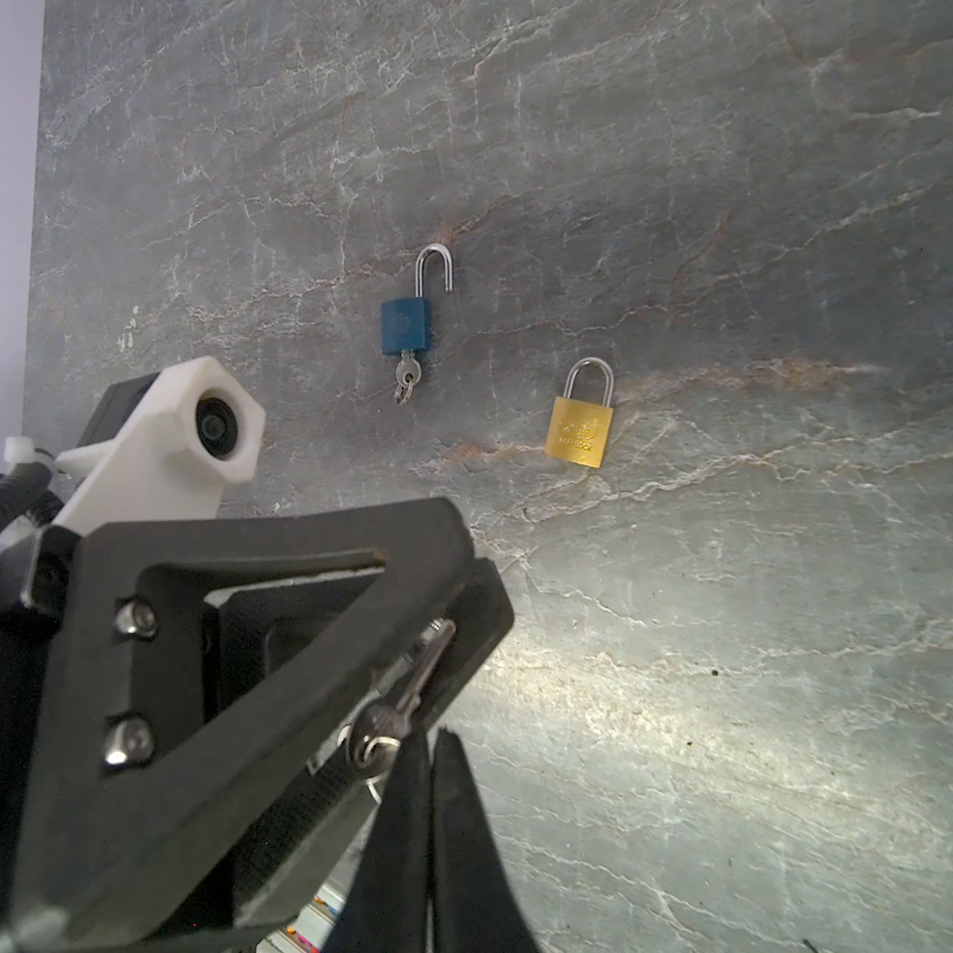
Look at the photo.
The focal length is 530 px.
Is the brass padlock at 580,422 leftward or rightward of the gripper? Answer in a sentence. To line up with the brass padlock at 580,422, the gripper must shift right.
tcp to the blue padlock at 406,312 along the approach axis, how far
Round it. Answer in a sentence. Projected onto the approach axis, the distance from the fingertips to the blue padlock at 406,312 comes to 0.21 meters.
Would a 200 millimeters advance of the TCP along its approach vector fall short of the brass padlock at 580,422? no
